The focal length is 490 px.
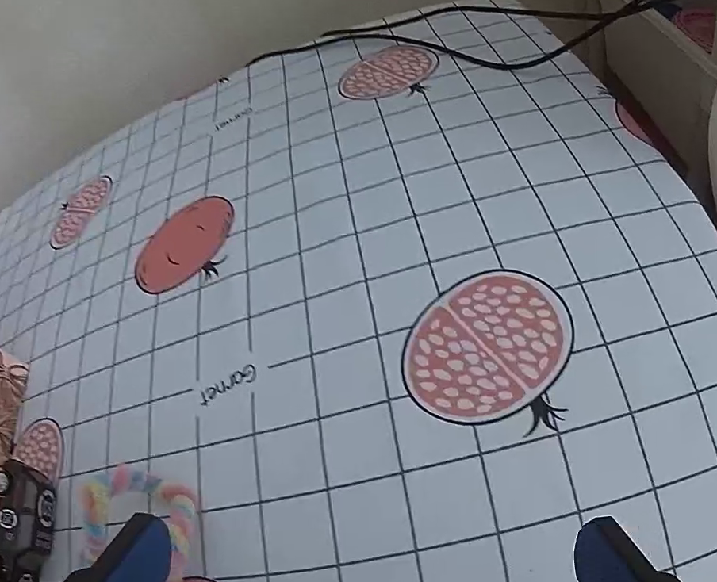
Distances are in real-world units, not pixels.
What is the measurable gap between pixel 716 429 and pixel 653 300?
58 mm

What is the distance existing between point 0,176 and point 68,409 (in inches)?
15.38

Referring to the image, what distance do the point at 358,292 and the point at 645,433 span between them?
0.133m

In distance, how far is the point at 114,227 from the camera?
315 mm

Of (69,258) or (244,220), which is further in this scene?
(69,258)

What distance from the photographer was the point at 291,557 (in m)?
0.162

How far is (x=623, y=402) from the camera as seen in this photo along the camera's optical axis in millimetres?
157

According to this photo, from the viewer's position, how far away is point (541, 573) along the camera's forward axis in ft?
0.440

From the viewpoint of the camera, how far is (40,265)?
33.3 cm

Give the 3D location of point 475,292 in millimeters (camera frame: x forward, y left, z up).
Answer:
(201, -49, 0)

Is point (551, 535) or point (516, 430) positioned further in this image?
point (516, 430)

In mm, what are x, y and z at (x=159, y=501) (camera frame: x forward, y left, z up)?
(190, 90, -90)

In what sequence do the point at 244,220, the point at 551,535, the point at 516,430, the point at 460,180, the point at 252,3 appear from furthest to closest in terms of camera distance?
the point at 252,3
the point at 244,220
the point at 460,180
the point at 516,430
the point at 551,535

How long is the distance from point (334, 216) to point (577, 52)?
0.366 m

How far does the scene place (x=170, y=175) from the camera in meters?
0.325

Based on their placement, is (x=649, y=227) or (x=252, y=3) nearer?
(x=649, y=227)

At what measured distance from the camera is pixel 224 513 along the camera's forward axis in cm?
17.9

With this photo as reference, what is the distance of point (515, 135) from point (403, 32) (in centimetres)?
15.7

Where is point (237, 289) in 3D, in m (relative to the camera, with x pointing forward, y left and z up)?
(0.241, 0.061, 0.002)

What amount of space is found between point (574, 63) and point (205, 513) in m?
0.328

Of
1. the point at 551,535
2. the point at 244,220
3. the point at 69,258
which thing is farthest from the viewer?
the point at 69,258

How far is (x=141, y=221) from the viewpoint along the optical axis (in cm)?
30.6

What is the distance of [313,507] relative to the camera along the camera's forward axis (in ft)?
0.559
